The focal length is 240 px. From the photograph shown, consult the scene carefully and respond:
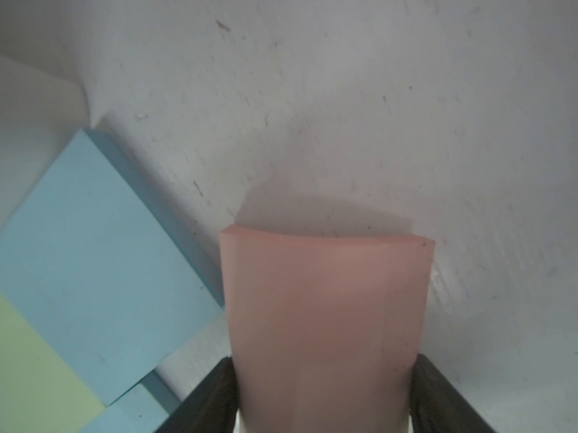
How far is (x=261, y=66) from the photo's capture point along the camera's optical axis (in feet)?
0.260

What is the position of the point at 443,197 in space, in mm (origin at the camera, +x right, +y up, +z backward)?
(51, 6, -77)

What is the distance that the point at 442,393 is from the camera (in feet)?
0.214

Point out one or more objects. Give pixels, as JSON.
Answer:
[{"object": "salmon sticky note", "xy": [325, 296]}]

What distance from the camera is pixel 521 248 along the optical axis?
76 millimetres

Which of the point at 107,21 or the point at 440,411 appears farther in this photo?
the point at 107,21

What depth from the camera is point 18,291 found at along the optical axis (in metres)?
0.097

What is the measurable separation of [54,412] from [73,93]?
128 millimetres

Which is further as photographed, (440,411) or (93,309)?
(93,309)

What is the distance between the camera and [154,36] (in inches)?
3.24

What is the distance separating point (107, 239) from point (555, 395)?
0.170 m

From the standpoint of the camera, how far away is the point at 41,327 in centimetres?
9.8

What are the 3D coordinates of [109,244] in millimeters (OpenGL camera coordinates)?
(-63, -9, -88)

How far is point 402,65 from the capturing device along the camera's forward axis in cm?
7.3

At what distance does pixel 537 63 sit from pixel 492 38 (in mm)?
15

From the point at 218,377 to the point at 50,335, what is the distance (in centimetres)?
7.2

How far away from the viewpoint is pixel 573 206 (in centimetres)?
7.1
